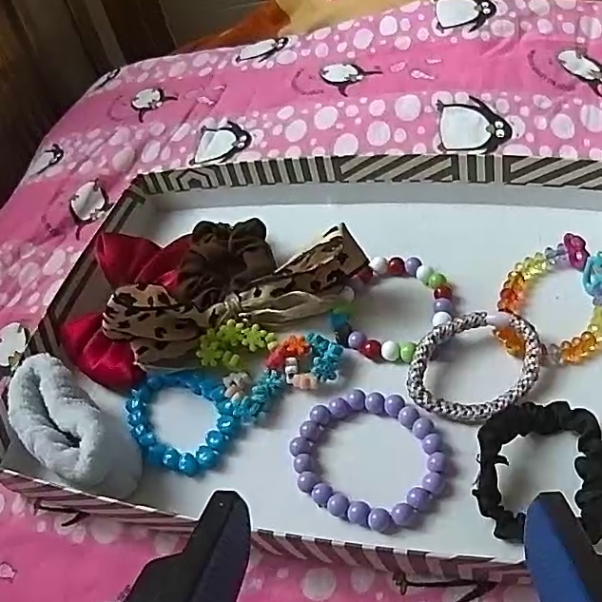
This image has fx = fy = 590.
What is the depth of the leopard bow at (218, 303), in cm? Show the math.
True size ≈ 13.5 cm
Opposite edges: (105, 334), (366, 263)
Apparent size = sqrt((366 - 105)^2 + (334 - 263)^2) = 270 px
Distance from the camera = focal length * true size / apparent size = 590 * 13.5 / 270 = 29.5 cm
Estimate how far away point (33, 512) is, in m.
0.26
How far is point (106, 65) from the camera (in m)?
0.70
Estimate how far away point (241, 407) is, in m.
0.27
